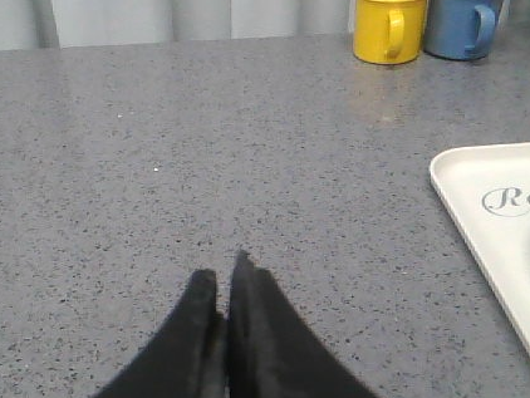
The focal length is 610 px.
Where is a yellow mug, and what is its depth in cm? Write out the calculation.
Location: (391, 3)
Edges: (354, 20), (425, 20)
Apparent span = 425 - 354 = 71 px
Real span ≈ 6.8 cm
Depth = focal length × real span / apparent span = 610 × 6.8 / 71 = 58.4 cm
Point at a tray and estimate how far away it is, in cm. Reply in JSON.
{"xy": [494, 188], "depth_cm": 42.3}
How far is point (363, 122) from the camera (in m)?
0.521
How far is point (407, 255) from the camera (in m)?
0.372
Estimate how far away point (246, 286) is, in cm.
11.4
